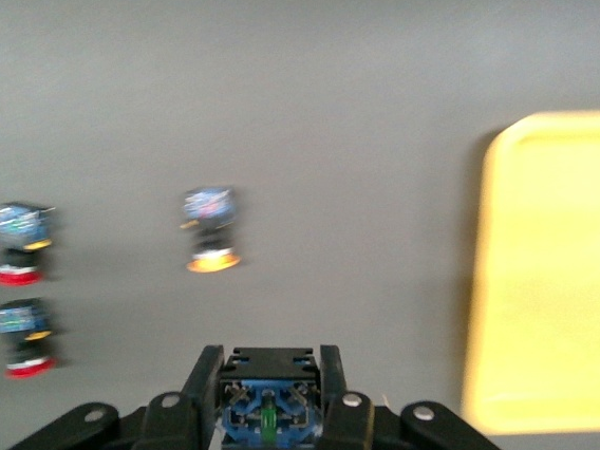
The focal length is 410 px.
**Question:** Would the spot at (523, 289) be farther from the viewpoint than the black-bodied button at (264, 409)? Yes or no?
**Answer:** Yes.

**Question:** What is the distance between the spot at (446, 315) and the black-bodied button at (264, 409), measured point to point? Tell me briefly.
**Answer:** Just about 35 cm.

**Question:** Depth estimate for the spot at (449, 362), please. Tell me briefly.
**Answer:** Looks like 45 cm.

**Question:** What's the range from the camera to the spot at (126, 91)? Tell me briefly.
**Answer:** Its depth is about 37 cm.

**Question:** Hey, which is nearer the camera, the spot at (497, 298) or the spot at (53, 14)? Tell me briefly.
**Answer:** The spot at (53, 14) is closer to the camera.

